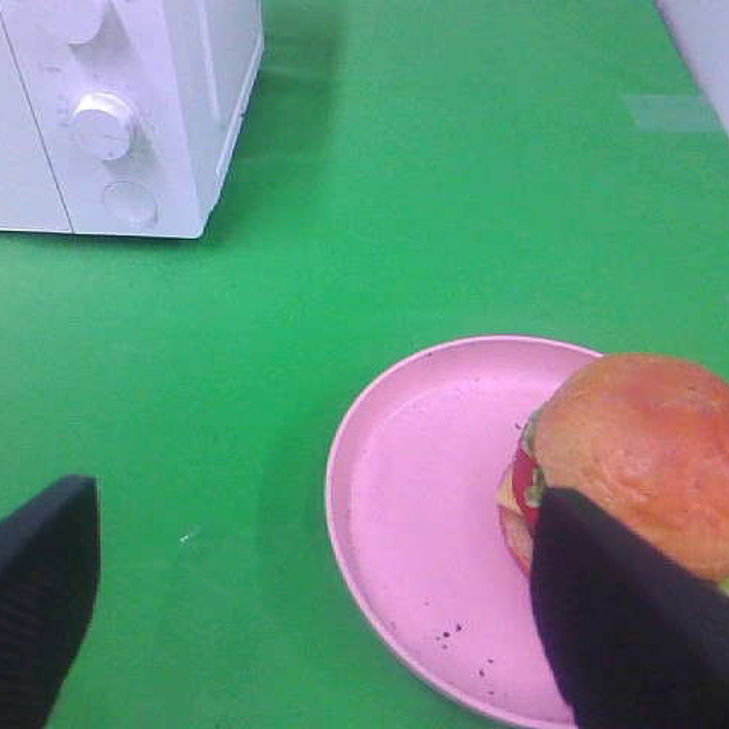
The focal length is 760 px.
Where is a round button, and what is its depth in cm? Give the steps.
Pixel: (102, 120)
Opposite edges: (89, 154), (118, 97)
Apparent span = √((118 - 89)² + (154 - 97)²) = 64 px
True span ≈ 3.9 cm
Distance from the camera = focal length × true span / apparent span = 760 × 3.9 / 64 = 46.3 cm
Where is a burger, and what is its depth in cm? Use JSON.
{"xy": [649, 433], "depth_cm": 31.1}
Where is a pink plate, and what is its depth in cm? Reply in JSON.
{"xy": [422, 448], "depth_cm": 42.0}
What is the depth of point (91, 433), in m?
0.436
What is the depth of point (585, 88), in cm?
67.5
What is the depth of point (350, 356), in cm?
47.1
